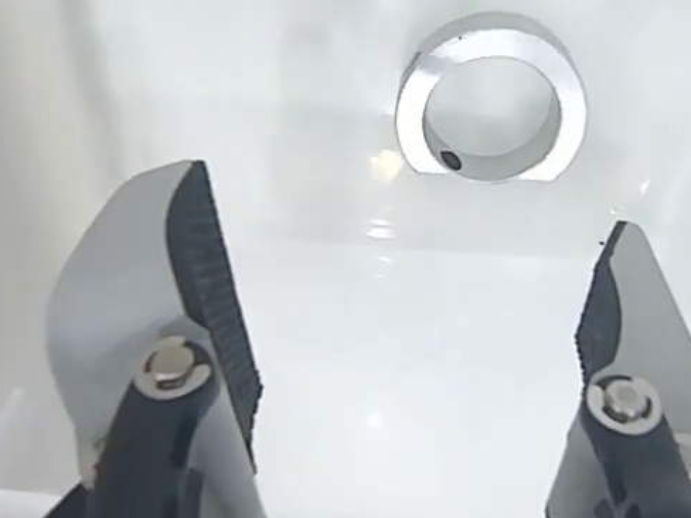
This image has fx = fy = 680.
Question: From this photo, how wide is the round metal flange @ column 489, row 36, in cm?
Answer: Around 4.8 centimeters, I'd say.

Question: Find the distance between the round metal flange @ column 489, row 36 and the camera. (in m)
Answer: The camera is 0.164 meters from the round metal flange @ column 489, row 36.

